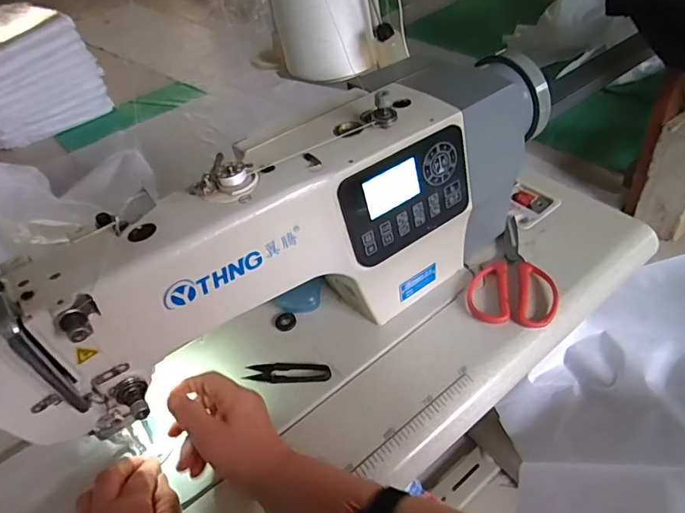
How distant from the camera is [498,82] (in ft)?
1.711

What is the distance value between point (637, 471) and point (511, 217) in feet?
1.216

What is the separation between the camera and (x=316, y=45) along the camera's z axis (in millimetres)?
810

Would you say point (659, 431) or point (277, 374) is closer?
point (277, 374)

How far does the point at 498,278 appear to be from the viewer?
0.591 metres

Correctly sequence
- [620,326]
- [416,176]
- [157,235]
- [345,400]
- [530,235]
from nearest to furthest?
[157,235], [416,176], [345,400], [530,235], [620,326]

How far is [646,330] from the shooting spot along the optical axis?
730 millimetres

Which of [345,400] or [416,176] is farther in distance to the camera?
[345,400]

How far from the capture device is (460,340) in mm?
541

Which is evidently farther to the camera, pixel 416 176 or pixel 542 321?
pixel 542 321

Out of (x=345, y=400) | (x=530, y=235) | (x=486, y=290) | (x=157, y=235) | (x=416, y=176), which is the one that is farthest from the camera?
(x=530, y=235)

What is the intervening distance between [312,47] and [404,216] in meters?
0.469

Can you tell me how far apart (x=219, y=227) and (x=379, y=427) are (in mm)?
255

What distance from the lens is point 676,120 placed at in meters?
1.383

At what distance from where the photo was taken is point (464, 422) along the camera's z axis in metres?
0.494

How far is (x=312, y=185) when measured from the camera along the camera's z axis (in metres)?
0.419

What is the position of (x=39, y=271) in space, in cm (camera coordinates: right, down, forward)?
(-22.2, 1.1, 38.4)

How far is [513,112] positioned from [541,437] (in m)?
0.517

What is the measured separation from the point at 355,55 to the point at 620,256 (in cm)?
52.7

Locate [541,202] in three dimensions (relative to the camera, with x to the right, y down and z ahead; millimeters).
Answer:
(296, -80, 690)

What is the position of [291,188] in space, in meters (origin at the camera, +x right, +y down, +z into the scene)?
(-0.043, -0.059, 0.418)

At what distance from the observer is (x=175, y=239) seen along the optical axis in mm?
390

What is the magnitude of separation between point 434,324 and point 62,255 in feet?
1.219
